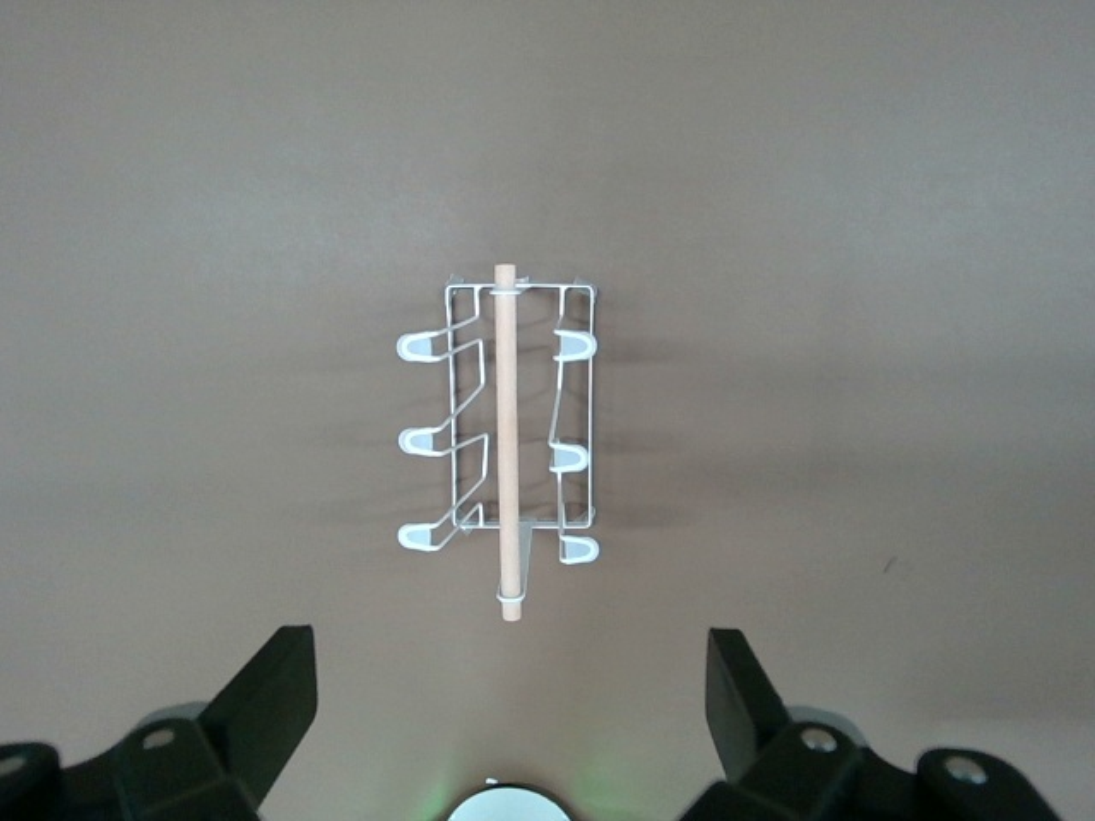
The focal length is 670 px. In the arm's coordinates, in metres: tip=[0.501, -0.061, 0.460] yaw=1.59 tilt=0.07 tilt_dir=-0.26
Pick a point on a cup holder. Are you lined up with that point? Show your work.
Cup holder: pixel (502, 426)
Spot straight below the gripper: (547, 438)
Error right in the image ~ -0.029 m
Error up in the image ~ 0.012 m
Image right, in the arm's axes = (cos(yaw), sin(yaw)) = (cos(1.59), sin(1.59)) = (-0.019, 1.000)
Image up, in the arm's axes = (-sin(yaw), cos(yaw)) = (-1.000, -0.019)
Move = error right * image right + error up * image up = -0.029 * (-0.019, 1.000) + 0.012 * (-1.000, -0.019) = (-0.011, -0.029) m
New position = tip + move = (0.501, -0.061) + (-0.011, -0.029) = (0.490, -0.090) m
Length of the move = sqrt((-0.011)**2 + (-0.029)**2) = 0.031 m
Lined up (within 0.02 m)? 0.031 >= 0.02, so no
